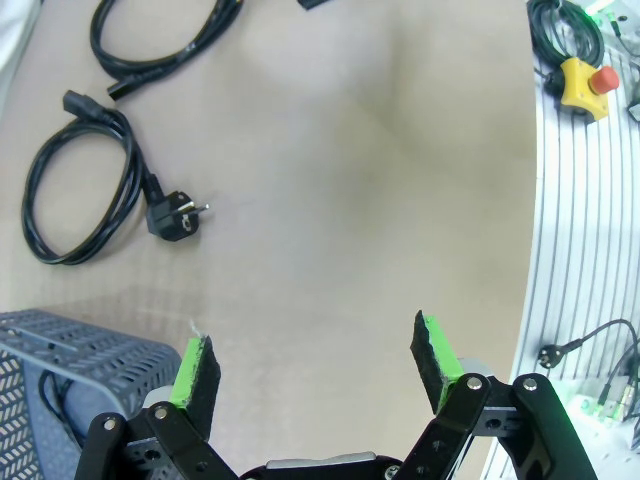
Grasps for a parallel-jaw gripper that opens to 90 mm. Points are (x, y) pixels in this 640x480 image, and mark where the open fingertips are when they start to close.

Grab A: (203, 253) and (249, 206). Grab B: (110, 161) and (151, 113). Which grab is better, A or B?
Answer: B

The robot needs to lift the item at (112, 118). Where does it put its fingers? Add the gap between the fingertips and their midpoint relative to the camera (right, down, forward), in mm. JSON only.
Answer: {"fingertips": [[96, 210], [129, 251]], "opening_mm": 53, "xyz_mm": [-187, -13, 289]}

